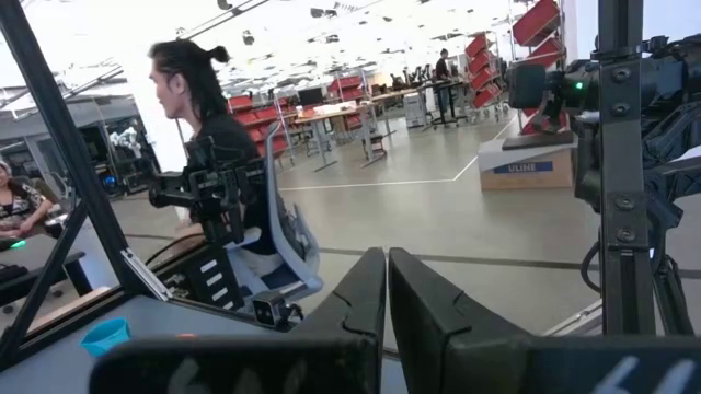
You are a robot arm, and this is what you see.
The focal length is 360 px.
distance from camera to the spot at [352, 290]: 8 centimetres
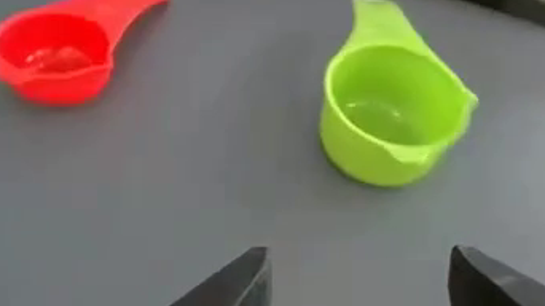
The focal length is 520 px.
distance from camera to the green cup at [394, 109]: 33 centimetres
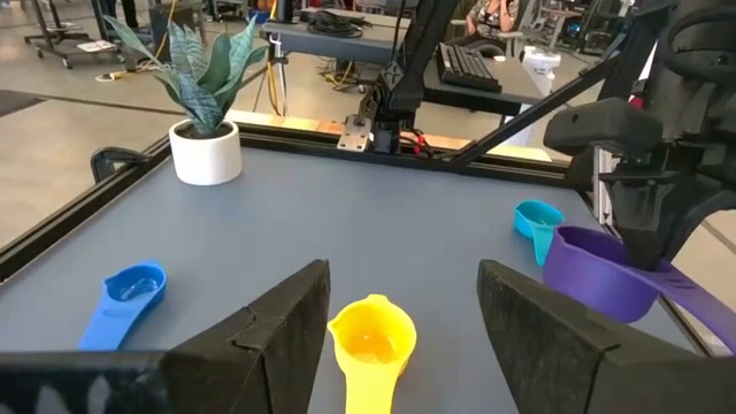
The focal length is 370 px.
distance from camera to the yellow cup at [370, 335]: 35 centimetres
